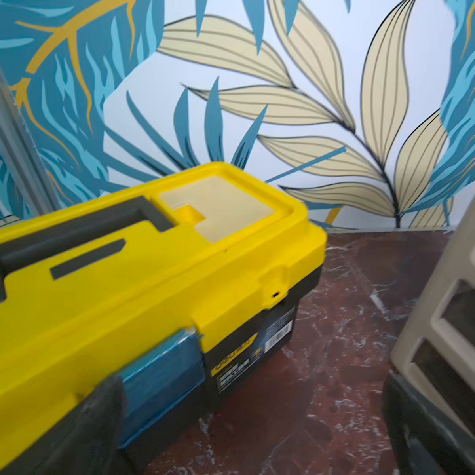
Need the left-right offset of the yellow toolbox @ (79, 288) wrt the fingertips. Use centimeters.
10.6 cm left.
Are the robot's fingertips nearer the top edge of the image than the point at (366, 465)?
Yes.
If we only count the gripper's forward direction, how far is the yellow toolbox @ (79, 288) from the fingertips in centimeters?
6.9 cm.
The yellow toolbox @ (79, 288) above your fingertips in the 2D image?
Yes.
